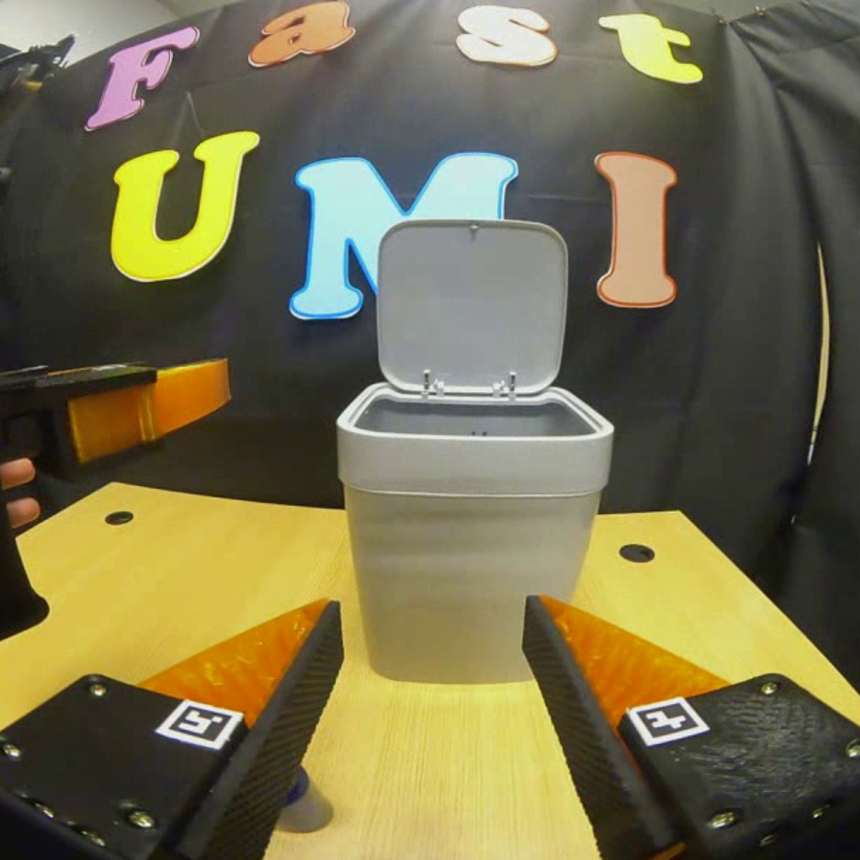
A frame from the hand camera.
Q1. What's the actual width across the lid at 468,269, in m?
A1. The lid at 468,269: about 0.192 m.

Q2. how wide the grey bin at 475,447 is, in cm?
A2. Around 17.2 cm across.

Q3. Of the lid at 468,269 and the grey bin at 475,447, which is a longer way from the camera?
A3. My answer is the lid.

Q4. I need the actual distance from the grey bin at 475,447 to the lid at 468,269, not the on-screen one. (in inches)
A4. My estimate is 9.7 in.

